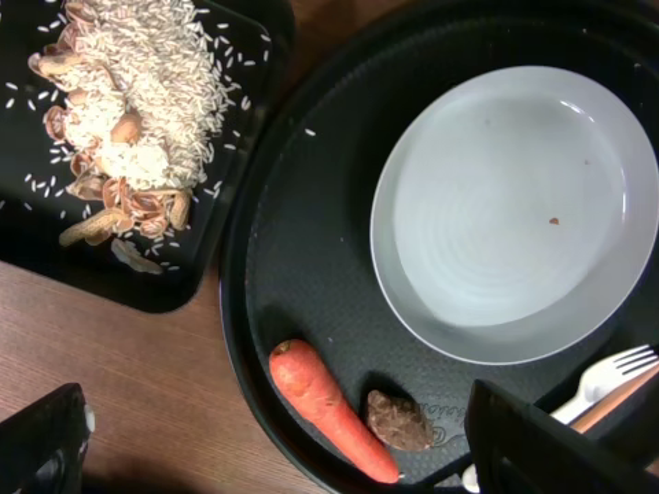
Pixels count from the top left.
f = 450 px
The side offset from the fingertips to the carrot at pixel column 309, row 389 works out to 1.8 cm to the right.
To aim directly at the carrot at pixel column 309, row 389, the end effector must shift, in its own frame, down.
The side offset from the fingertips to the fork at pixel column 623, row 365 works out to 24.8 cm to the right.
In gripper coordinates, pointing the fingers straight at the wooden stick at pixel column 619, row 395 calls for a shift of 24.2 cm to the right and 16.1 cm down.
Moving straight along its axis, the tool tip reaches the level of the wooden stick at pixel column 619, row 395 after 16.6 cm.
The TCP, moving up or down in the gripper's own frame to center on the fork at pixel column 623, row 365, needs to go 14.5 cm down.
